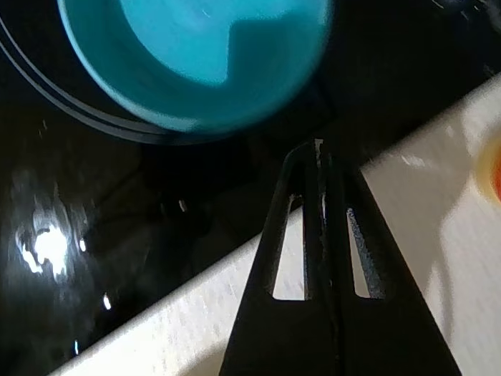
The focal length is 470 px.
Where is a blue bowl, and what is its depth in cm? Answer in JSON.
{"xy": [192, 17], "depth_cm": 23.9}
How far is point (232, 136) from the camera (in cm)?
26.0
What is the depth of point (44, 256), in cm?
25.0
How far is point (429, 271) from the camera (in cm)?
30.4
